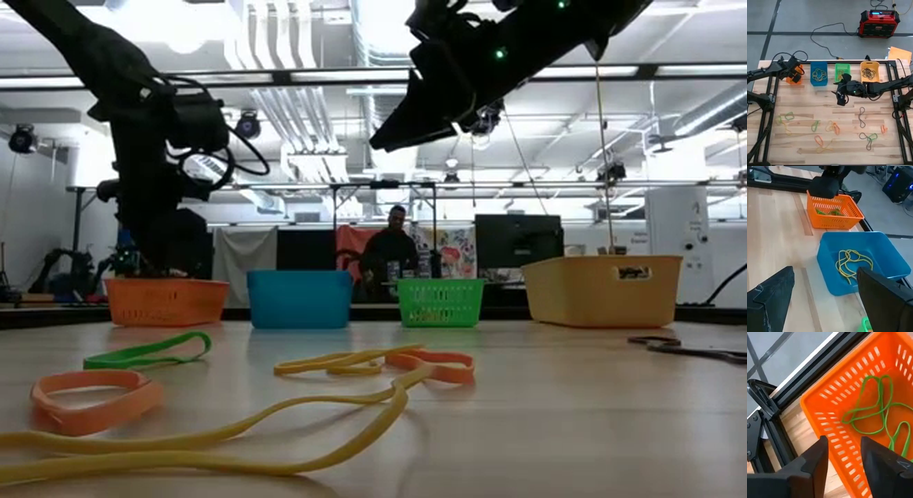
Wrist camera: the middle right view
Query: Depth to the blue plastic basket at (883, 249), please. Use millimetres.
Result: ~385 millimeters
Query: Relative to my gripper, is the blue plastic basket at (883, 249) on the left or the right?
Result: right
